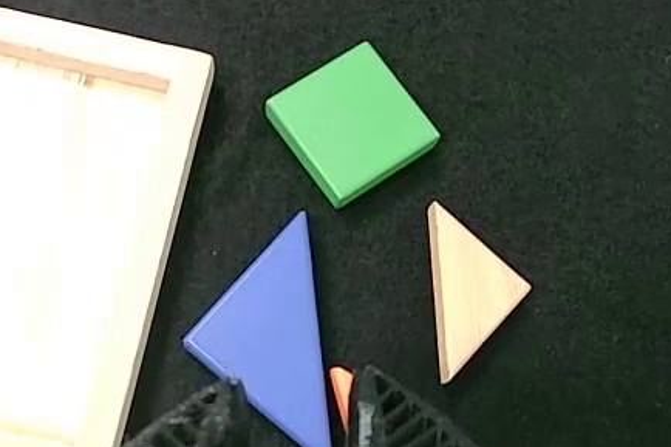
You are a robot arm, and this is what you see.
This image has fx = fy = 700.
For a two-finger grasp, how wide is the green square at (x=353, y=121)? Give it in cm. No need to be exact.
4 cm
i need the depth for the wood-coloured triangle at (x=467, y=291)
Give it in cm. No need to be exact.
19 cm
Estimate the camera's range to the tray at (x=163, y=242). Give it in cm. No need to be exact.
18 cm
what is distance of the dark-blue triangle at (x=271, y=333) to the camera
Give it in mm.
177 mm
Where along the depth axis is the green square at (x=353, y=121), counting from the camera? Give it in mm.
192 mm
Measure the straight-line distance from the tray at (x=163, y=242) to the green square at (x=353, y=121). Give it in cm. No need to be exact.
6 cm
